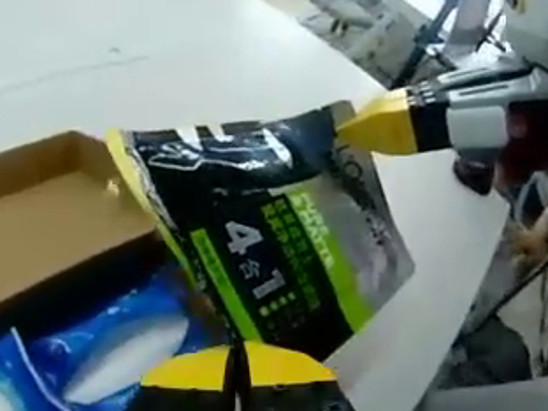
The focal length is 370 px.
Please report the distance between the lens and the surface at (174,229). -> 13.3 centimeters
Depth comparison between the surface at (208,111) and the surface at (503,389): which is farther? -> the surface at (208,111)
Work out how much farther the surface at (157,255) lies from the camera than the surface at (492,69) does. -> 6.2 centimeters
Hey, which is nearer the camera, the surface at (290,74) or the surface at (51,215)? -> the surface at (51,215)
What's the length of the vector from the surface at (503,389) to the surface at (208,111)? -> 47.0 centimeters
